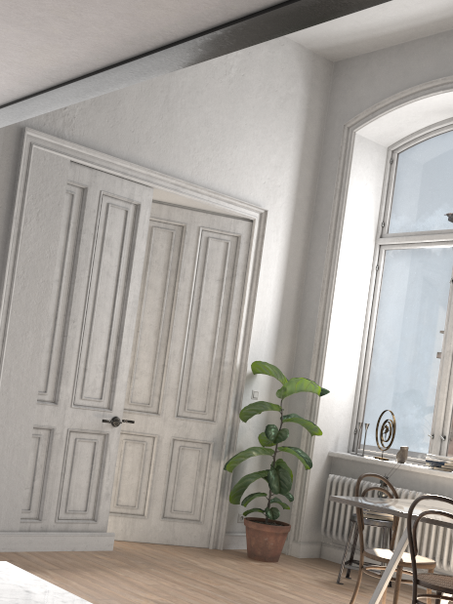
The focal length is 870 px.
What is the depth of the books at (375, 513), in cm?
664.6
